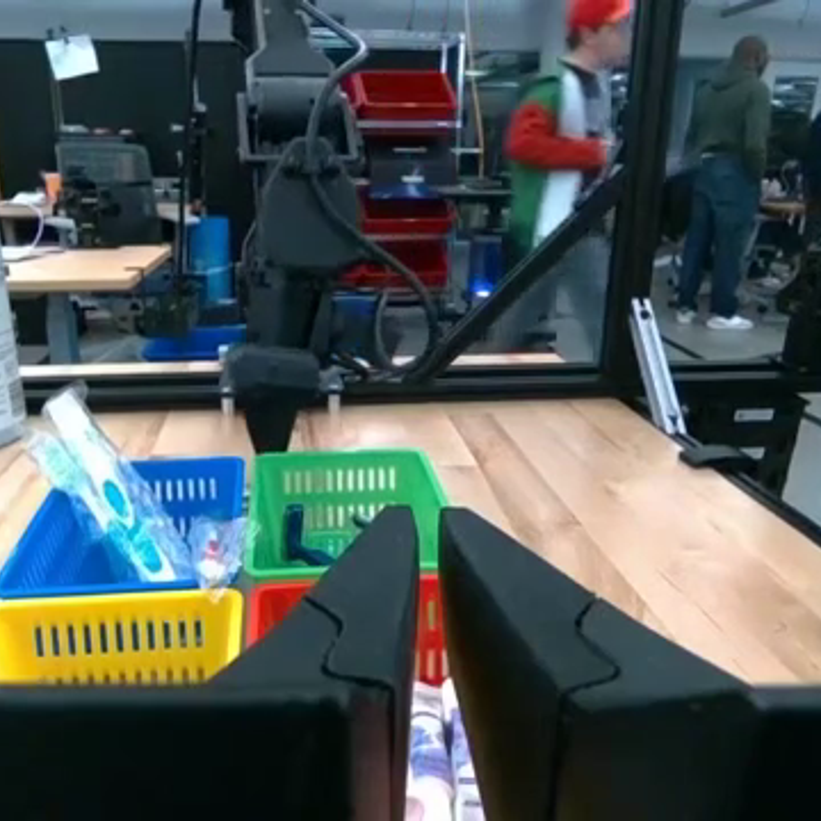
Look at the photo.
If you want to line up with the blue bin near x=60, y=566, is it a left or a right move? Left
The blue bin near x=60, y=566: how far in front of the fingers, along the direction the hand points (millimeters)? About 241 mm
Up-down offset from the TCP line to the blue bin near x=60, y=566, per the wrist camera (millimeters)? Down: 150 mm
